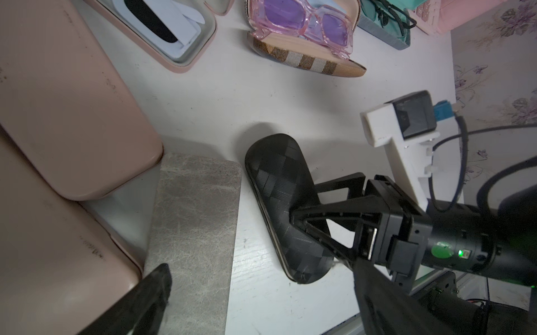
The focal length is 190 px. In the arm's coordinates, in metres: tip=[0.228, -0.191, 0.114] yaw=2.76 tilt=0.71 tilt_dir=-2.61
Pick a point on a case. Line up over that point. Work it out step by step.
Case: pixel (288, 208)
Where the gripper would land: (225, 233)
Offset right in the image ~ 0.066 m
Offset up in the image ~ 0.015 m
Image right, in the arm's axes = (cos(yaw), sin(yaw)) = (cos(2.76), sin(2.76)) = (-0.928, 0.372)
Image up, in the arm's axes = (-sin(yaw), cos(yaw)) = (-0.372, -0.928)
Move = offset right * image right + offset up * image up = 0.066 * (-0.928, 0.372) + 0.015 * (-0.372, -0.928) = (-0.067, 0.011) m
New position = tip + move = (0.228, -0.191) + (-0.067, 0.011) = (0.161, -0.180) m
Distance to move = sqrt((-0.067)**2 + 0.011**2) = 0.068 m
Lined up before moving (within 0.02 m)? 0.068 >= 0.02, so no
